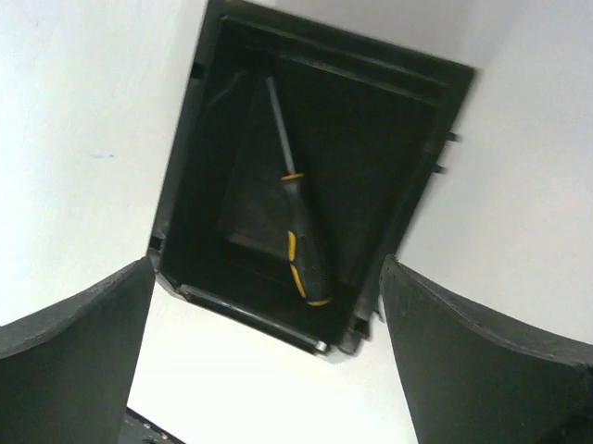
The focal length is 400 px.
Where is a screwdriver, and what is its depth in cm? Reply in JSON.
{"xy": [304, 252], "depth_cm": 24.1}
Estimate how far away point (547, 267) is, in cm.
23.5
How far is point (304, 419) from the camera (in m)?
0.30
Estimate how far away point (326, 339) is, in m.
0.23
